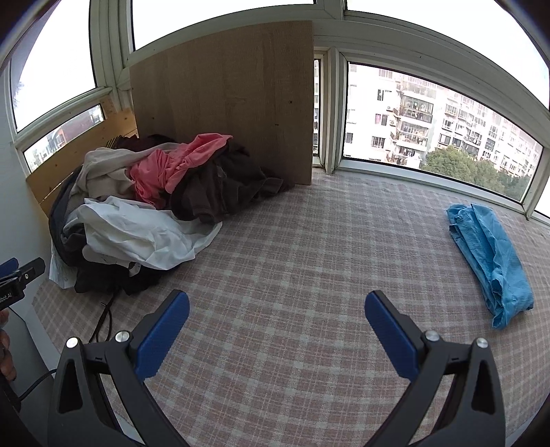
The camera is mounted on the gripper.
The point at <225, 155> is at a depth of 43.1 centimetres.
From the lens, the point at <180, 88> is about 44.6 centimetres away.
The camera is separated from the point at <124, 161> by 36.8 centimetres.
The distance separating the point at <142, 89> and the point at <405, 168> is roughly 88.7 centimetres.
Of the point at <405, 168> and the point at <142, 89>, the lower depth value goes to the point at <142, 89>.
The point at <150, 94> appears at a camera distance of 46.2 centimetres.
distance from the point at <124, 161> to the point at <225, 155> is roughly 23.6 centimetres
